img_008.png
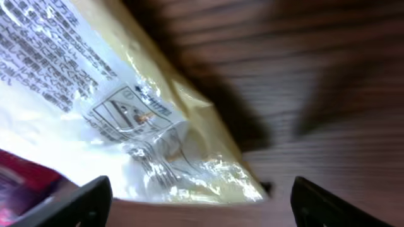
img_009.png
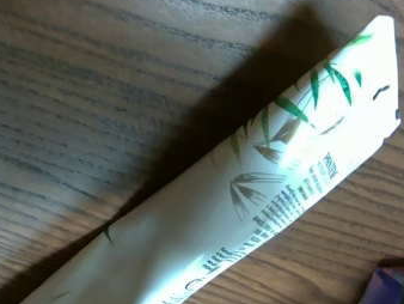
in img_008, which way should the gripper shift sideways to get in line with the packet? Left
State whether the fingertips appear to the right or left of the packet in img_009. Left
